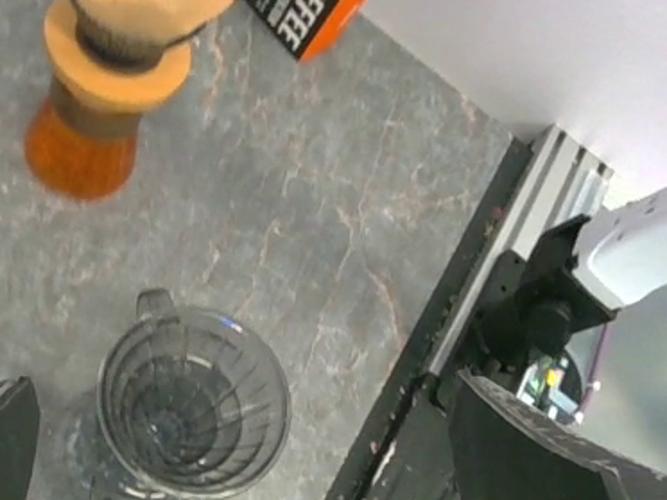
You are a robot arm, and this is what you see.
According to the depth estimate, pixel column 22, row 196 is 59 cm from the camera.
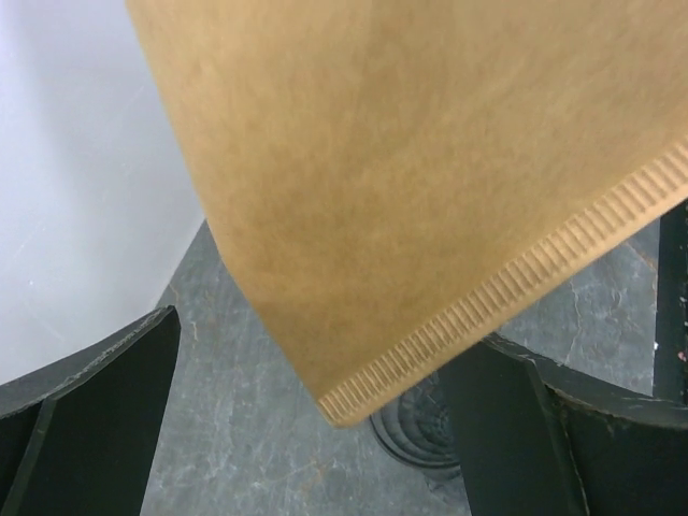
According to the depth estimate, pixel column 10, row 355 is 60 cm from the camera.
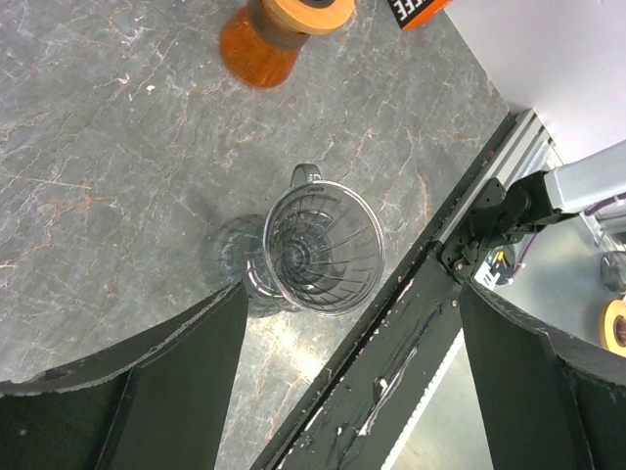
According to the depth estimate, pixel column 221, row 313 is 12 cm from the camera.
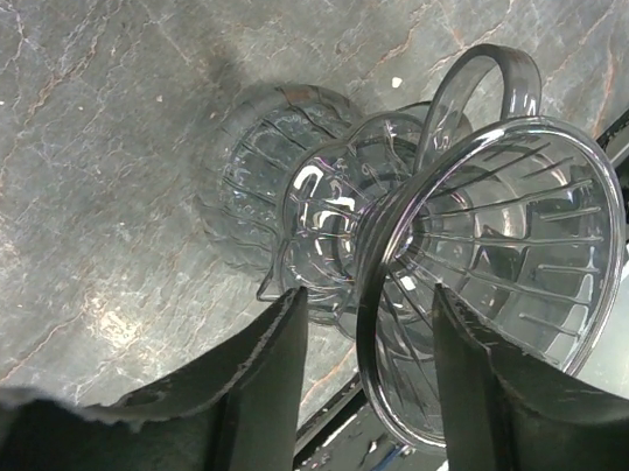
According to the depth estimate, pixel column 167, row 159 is 26 cm from the camera.
